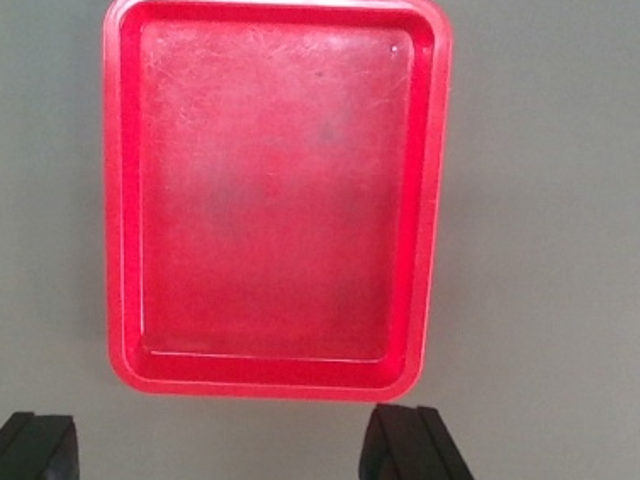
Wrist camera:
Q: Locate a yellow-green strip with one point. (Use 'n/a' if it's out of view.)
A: n/a
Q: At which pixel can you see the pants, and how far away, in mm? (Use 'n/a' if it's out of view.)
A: n/a
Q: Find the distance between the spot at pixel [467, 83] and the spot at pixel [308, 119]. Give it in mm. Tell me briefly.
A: 132 millimeters
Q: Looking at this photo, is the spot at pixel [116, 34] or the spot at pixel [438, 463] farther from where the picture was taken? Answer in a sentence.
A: The spot at pixel [116, 34], it's more distant.
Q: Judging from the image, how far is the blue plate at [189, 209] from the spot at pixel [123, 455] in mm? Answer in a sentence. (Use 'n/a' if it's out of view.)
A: n/a
